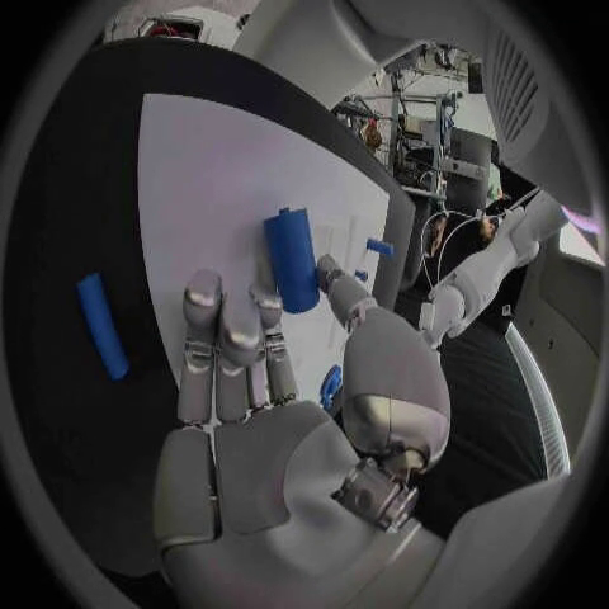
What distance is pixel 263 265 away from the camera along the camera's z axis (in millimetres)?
139

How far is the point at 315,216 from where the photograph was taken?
164mm

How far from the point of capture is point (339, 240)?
20.7 centimetres

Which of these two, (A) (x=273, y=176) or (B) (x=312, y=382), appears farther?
(B) (x=312, y=382)

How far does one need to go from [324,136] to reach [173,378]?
0.226 m

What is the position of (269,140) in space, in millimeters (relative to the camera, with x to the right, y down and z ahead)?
(-23, -100, 106)

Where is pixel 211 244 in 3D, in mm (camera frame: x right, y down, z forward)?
(-59, -32, 102)

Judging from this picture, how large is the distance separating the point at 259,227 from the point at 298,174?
0.055 m

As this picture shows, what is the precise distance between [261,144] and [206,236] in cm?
6.9

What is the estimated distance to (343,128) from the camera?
157mm

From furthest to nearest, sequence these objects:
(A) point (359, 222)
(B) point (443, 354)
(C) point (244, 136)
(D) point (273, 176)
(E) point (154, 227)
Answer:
(B) point (443, 354), (A) point (359, 222), (D) point (273, 176), (C) point (244, 136), (E) point (154, 227)

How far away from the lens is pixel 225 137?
8.4cm

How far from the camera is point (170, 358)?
3.92 inches

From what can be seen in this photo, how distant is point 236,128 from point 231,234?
61 millimetres

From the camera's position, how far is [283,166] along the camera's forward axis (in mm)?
122

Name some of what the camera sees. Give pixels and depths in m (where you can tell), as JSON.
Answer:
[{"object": "blue cylinder", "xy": [293, 260], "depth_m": 0.122}, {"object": "bar", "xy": [102, 325]}]

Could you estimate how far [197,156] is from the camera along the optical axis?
0.077 meters

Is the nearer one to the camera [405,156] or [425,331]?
[425,331]
